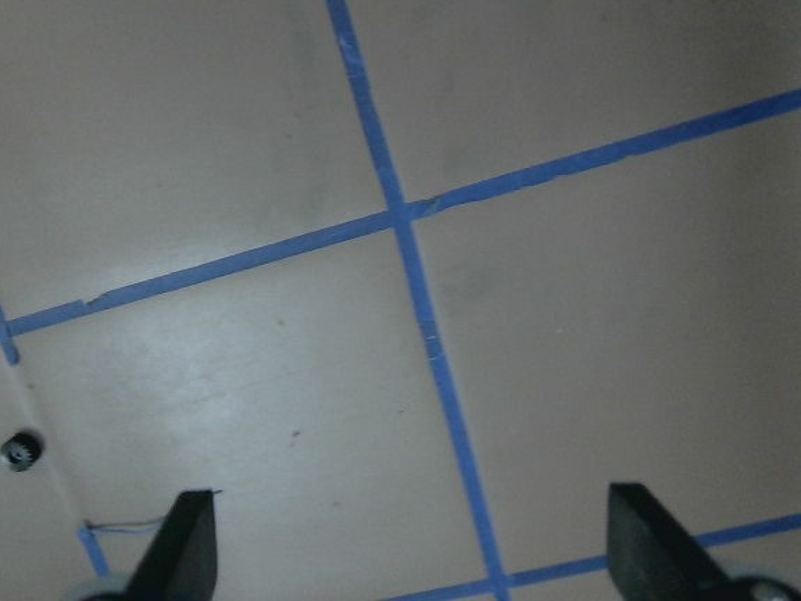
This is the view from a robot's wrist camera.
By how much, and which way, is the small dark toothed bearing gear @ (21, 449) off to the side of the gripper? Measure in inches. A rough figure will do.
Probably 9 inches left.

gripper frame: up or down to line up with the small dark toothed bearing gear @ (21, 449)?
Go down.

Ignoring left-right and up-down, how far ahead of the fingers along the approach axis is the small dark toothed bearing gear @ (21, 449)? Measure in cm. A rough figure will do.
I'd say 23 centimetres.

